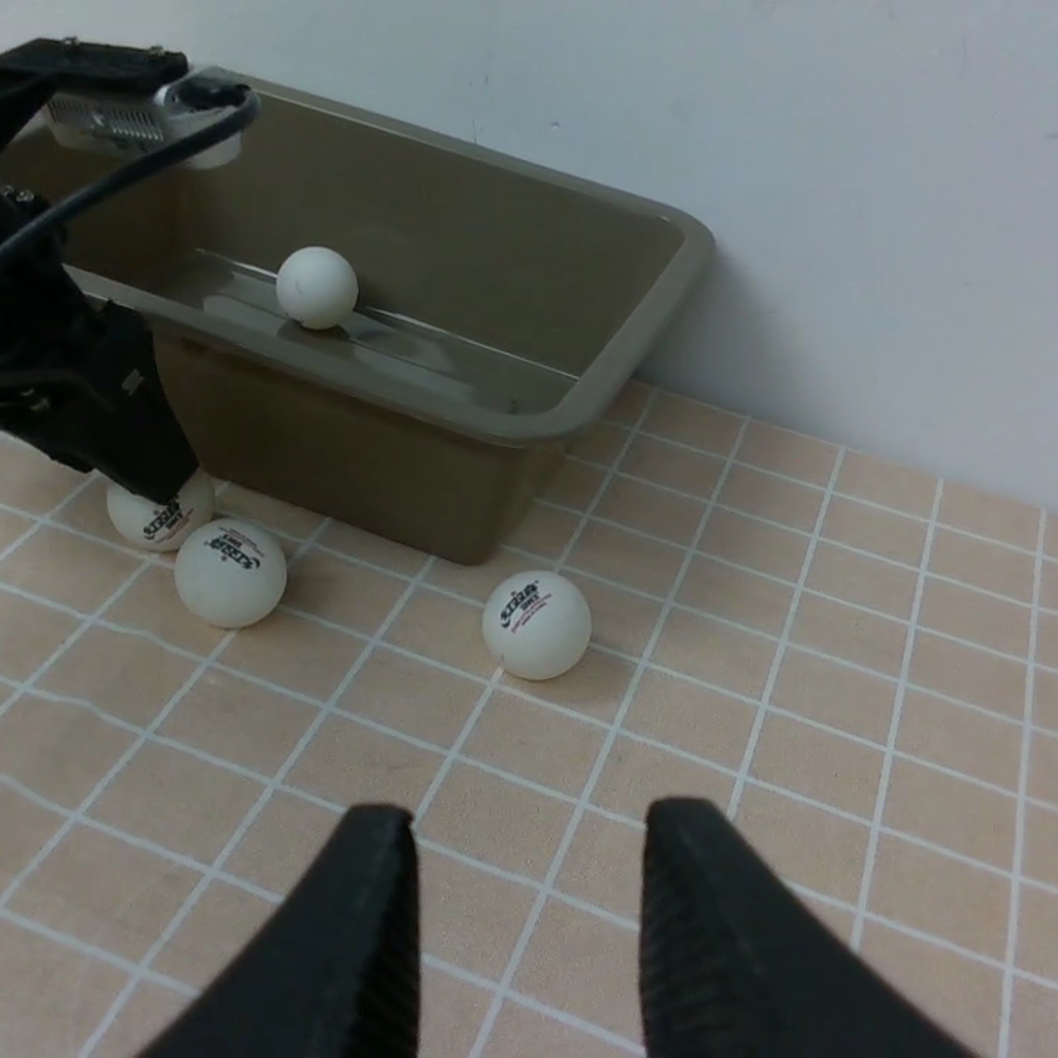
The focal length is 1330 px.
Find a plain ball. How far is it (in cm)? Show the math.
Position in the image: (316, 284)
Opposite edges: (276, 288), (357, 288)
Apparent span = 357 - 276 = 81 px
Physical span ≈ 3.9 cm
Distance from the camera = focal length · physical span / apparent span = 1330 · 3.9 / 81 = 64.0 cm
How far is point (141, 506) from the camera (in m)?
0.50
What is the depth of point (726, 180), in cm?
61.7
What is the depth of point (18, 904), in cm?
39.3
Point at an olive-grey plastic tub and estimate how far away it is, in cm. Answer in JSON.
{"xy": [394, 420], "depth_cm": 48.7}
